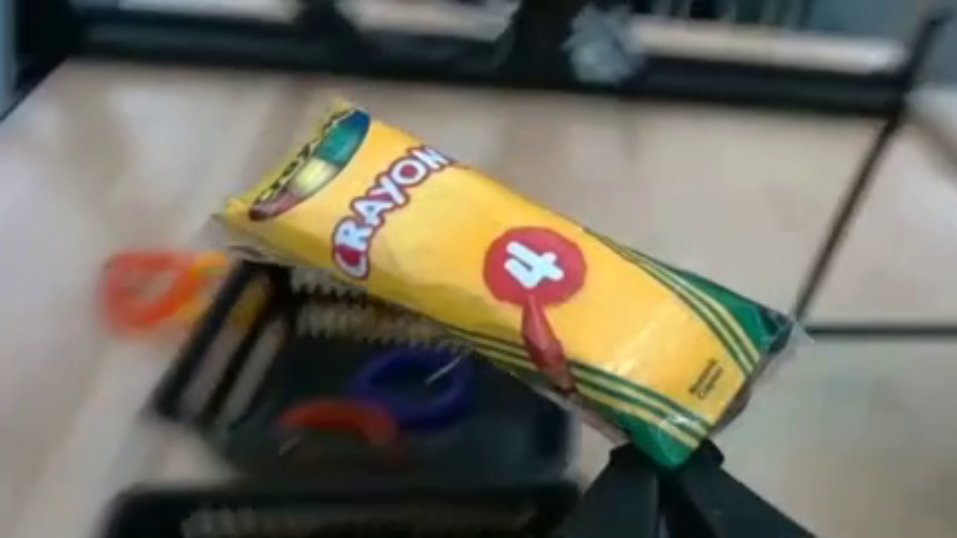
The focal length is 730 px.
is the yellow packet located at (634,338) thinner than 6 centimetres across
Yes.
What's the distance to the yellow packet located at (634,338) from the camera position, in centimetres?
About 10 centimetres from the camera.
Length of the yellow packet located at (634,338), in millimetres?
It's 80 millimetres long.
